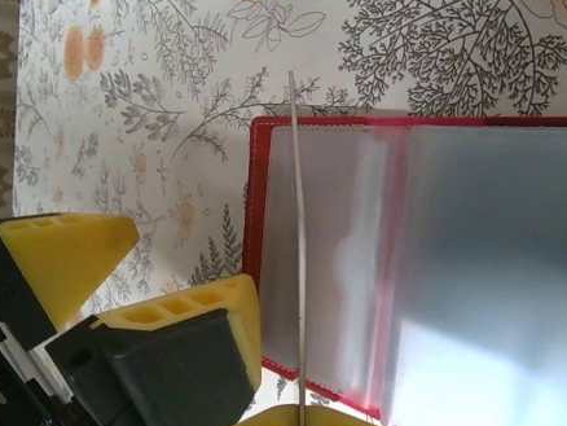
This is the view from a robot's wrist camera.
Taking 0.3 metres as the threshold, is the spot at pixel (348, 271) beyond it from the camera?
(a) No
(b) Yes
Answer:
a
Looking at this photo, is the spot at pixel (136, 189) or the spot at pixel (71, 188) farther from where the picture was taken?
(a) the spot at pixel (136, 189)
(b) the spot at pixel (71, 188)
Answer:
b
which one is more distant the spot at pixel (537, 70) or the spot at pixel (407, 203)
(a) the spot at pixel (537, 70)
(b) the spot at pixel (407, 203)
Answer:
b
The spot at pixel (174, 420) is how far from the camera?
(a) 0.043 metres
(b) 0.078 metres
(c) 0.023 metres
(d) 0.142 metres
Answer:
d
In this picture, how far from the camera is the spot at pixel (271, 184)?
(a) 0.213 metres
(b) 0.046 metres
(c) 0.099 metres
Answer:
a
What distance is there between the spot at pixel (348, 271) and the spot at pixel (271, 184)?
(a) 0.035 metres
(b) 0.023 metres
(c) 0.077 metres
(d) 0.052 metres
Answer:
d
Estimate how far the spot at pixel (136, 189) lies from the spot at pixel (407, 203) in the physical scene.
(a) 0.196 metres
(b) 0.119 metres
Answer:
a
